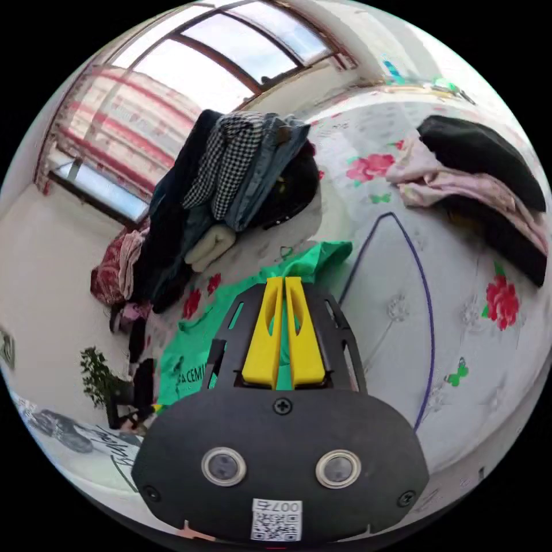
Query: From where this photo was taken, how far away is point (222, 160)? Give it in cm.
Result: 28.6 centimeters from the camera.
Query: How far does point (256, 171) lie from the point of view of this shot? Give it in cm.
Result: Approximately 30.2 centimeters.
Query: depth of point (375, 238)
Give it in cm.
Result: Close to 23.5 centimeters.
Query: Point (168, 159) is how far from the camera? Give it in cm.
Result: I'd estimate 94.9 centimeters.
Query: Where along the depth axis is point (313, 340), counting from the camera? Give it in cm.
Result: Looks like 7.2 centimeters.
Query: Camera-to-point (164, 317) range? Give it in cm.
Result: Point (164, 317) sits about 70.8 centimeters away.
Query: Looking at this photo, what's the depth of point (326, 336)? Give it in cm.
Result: About 7.3 centimeters.
